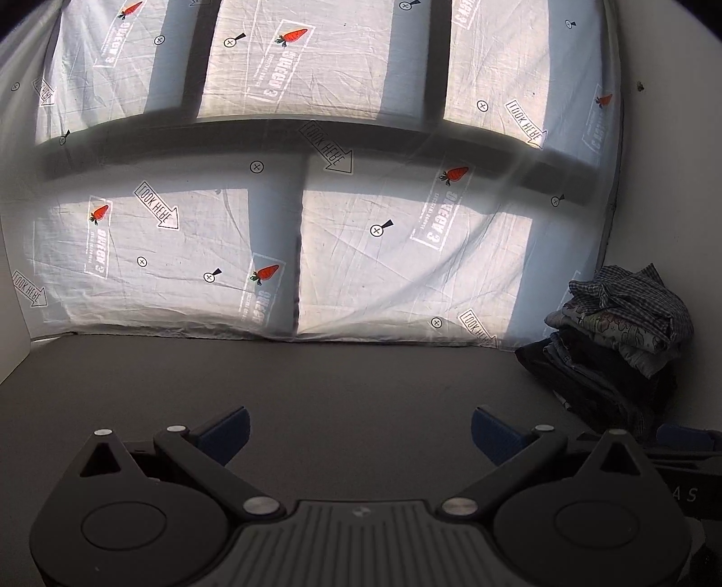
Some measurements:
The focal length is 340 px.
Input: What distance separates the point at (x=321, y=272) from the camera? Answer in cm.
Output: 76.9 centimeters
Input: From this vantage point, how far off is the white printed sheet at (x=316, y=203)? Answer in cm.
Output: 69.6 centimeters
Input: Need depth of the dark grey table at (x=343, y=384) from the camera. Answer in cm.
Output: 67.1 centimeters
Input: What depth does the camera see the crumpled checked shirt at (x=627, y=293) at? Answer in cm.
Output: 53.7 centimeters
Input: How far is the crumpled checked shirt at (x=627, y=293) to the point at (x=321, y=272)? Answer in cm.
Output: 69.6 centimeters
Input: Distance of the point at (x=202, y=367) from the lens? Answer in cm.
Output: 65.7 centimeters
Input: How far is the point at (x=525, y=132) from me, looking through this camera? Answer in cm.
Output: 67.6 centimeters
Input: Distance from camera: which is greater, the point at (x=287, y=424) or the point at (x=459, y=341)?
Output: the point at (x=459, y=341)
